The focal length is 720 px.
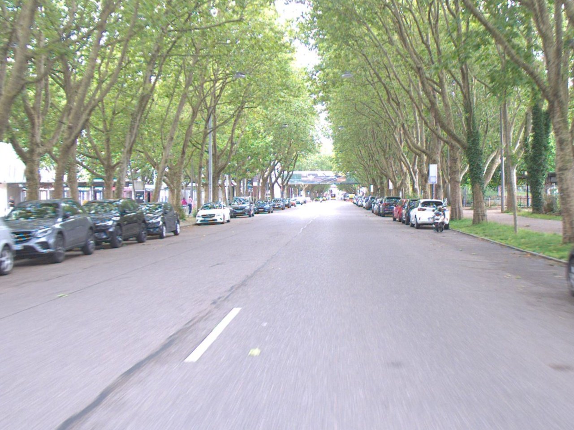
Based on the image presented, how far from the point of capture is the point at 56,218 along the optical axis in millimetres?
19947

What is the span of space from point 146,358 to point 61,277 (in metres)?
8.87

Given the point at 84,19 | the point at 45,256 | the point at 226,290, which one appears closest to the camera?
the point at 226,290

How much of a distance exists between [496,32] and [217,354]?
2101cm

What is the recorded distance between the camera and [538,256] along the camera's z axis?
1956 cm

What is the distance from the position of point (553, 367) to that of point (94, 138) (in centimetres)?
6456

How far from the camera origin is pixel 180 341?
782cm

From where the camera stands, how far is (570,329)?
8.41 metres

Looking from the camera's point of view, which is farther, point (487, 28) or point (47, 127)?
point (47, 127)

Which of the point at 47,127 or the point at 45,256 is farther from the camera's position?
the point at 47,127

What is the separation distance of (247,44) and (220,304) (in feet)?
138

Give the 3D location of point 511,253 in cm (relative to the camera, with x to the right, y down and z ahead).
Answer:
(653, 107, 2062)

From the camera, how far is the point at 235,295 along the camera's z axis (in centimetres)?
1119

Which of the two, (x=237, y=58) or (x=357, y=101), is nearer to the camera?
(x=237, y=58)

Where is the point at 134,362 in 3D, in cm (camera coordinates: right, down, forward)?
(-139, 129, 679)

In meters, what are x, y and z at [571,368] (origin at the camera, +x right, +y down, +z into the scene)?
(2.57, 1.33, 6.39)

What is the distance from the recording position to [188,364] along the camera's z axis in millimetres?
6742

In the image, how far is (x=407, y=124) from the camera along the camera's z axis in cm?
6011

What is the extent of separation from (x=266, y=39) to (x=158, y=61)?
771 centimetres

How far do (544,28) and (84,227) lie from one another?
14967 millimetres

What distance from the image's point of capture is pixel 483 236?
28044 mm

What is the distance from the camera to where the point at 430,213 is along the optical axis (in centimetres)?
3597

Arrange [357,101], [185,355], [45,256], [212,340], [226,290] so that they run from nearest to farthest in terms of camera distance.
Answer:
[185,355], [212,340], [226,290], [45,256], [357,101]
